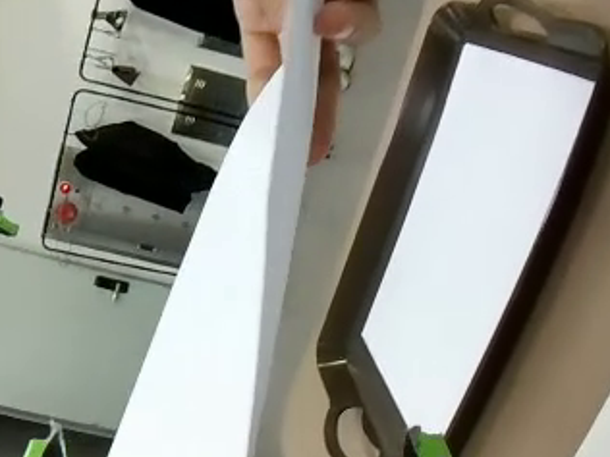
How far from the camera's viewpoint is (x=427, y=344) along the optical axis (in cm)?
54.9

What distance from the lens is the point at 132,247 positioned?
14.935 ft

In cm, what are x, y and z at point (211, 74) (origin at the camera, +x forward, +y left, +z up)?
(418.7, 56.4, 95.2)

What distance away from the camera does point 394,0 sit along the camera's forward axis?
3631mm

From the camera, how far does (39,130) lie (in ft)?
13.52

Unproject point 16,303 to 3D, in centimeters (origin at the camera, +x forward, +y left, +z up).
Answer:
(449.8, 198.2, -51.8)

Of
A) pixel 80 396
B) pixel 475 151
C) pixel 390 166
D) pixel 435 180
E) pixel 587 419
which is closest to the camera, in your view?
pixel 587 419

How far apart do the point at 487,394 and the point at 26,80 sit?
4147mm

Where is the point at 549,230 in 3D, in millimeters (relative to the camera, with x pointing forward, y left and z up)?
(409, -149, -1)

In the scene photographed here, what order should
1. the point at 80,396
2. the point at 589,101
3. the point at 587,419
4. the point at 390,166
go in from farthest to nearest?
the point at 80,396
the point at 390,166
the point at 589,101
the point at 587,419

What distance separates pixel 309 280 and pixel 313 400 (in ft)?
10.57

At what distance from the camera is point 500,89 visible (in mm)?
522

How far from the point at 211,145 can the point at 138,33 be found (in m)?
0.84

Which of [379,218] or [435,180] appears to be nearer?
[435,180]

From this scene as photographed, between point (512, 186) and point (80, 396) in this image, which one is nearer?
point (512, 186)

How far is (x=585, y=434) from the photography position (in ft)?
1.16

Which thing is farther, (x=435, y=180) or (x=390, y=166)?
(x=390, y=166)

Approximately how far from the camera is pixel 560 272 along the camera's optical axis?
1.357 feet

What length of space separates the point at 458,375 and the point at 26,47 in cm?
410.2

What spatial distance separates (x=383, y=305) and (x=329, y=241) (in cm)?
316.2

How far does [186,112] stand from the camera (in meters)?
4.22

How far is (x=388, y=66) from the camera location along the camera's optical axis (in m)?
3.50

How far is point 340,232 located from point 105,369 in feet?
7.11
